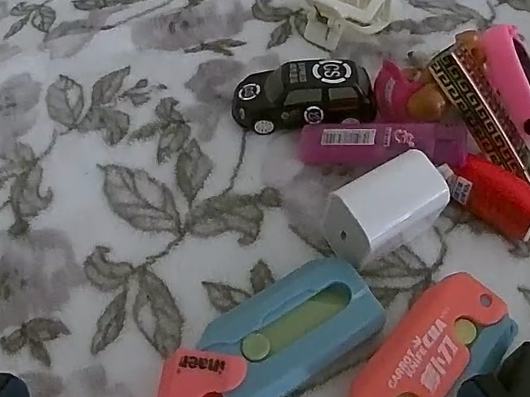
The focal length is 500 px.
Operator: Is it wrong to say the pink watch isn't to the left of the black toy car?
Robot: no
Operator: Does hugging the left side of the frame give less or more clearance from the patterned bar than hugging the right side?
Robot: more
Operator: Which side of the photo, bottom or top, should a crop start from so that the pink watch disappears before the white charger?
Robot: top
Operator: Leave the rightmost of the two items and take the other. Which one gets taken, the patterned bar or the white charger?
Robot: the white charger
Operator: If the cream clip gets picked up only if it is not closer to the camera than the white charger, does the cream clip get picked up?
Robot: yes
Operator: From the viewpoint of someone looking back toward the camera, is the cream clip right of the red cylinder near 498,196?
Robot: yes
